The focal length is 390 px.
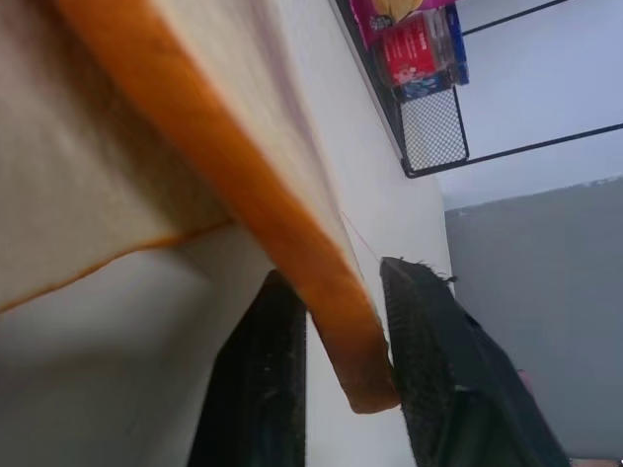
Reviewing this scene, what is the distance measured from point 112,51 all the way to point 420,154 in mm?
418

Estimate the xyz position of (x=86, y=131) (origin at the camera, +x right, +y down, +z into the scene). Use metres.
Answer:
(-0.044, -0.020, 0.077)

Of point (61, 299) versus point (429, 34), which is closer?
point (61, 299)

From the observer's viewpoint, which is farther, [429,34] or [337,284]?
[429,34]

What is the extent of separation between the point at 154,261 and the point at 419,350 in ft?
0.177

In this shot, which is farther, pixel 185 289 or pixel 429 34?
pixel 429 34

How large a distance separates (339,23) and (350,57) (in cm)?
2.6

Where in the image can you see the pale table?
[371,187]

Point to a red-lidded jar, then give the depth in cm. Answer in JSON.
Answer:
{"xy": [416, 48], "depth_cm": 36.5}

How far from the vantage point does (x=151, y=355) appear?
3.09 inches

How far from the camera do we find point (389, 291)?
83 millimetres

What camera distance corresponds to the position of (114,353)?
7.2cm

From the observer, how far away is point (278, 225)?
2.58 inches

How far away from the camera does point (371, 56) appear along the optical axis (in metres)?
0.368

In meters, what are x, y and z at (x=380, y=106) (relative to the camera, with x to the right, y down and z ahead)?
(0.062, -0.114, 0.352)

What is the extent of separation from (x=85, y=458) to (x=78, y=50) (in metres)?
0.072

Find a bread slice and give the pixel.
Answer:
(145, 127)

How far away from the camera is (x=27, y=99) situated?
2.76 inches

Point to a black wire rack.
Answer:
[435, 131]

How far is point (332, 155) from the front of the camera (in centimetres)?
21.1

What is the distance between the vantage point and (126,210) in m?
0.077
